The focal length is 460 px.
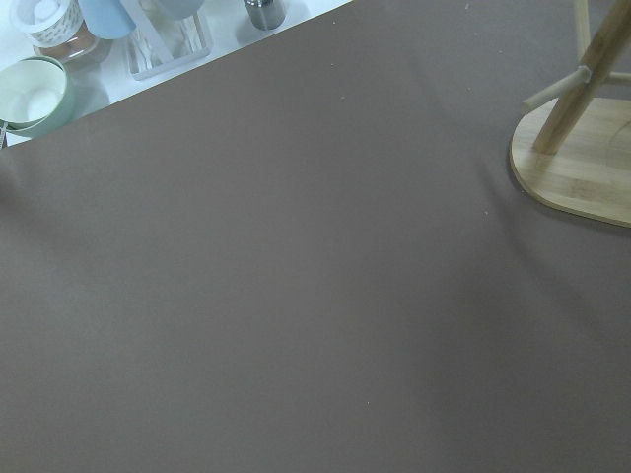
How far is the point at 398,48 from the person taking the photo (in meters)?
0.55

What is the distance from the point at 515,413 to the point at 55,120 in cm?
71.5

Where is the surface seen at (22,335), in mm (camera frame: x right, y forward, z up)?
(-331, 514, -108)

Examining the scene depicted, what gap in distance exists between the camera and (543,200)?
0.46m

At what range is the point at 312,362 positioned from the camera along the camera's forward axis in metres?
0.45

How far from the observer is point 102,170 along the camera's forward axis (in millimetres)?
566

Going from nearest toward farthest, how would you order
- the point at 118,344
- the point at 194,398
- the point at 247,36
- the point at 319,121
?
the point at 194,398 < the point at 118,344 < the point at 319,121 < the point at 247,36

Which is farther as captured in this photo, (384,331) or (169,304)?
(169,304)

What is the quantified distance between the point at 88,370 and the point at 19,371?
0.275ft

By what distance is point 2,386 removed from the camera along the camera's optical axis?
0.50 metres

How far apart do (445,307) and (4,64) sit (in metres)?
0.81

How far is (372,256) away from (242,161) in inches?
7.56

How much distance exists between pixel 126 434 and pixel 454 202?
0.41 m

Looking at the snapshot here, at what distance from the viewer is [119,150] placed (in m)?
0.57

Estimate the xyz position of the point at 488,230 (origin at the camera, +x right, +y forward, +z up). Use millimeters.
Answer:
(175, 466, 9)

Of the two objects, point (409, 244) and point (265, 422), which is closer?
point (265, 422)

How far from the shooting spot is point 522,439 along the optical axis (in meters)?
0.40

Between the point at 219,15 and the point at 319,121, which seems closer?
the point at 319,121

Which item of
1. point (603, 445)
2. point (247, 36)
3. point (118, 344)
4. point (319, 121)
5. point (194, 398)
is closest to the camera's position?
point (603, 445)

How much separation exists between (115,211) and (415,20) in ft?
1.41

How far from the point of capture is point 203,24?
2.424ft

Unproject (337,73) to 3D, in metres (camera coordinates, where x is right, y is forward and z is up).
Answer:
(0.026, 0.553, 0.200)

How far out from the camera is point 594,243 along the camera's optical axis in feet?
1.46
